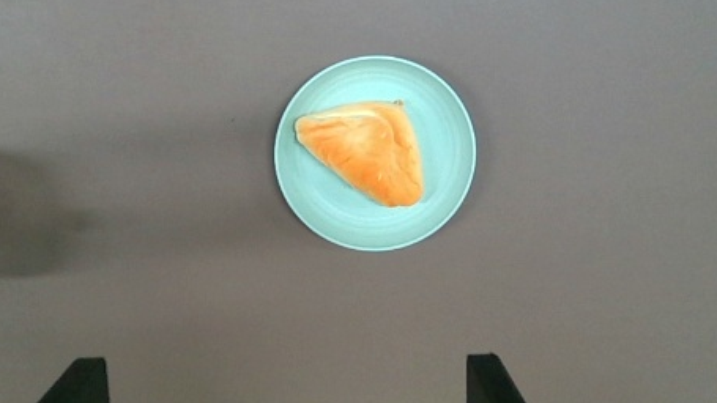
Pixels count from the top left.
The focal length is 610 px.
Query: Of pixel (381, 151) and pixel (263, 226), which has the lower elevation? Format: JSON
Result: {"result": "pixel (263, 226)"}
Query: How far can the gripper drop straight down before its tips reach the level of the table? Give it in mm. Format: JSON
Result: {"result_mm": 476}
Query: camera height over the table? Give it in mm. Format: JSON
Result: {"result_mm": 617}
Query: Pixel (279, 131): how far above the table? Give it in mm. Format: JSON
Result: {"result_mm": 23}
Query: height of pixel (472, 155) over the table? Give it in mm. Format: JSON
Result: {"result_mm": 16}
